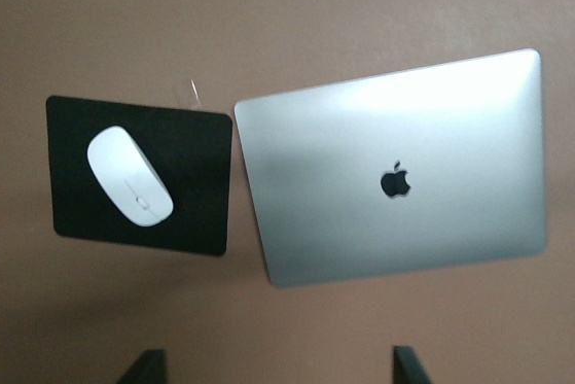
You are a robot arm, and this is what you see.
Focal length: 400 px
Determine the vertical component, in the gripper camera image, of the silver-grey laptop at [336, 153]'s offset from the gripper's pointing line. [centimetres]
up 9.5
Operator question: is the silver-grey laptop at [336, 153] to the gripper's left in this view?
no
Is the silver-grey laptop at [336, 153] still farther away than 10 centimetres along the line the tool tip is pointing?
yes
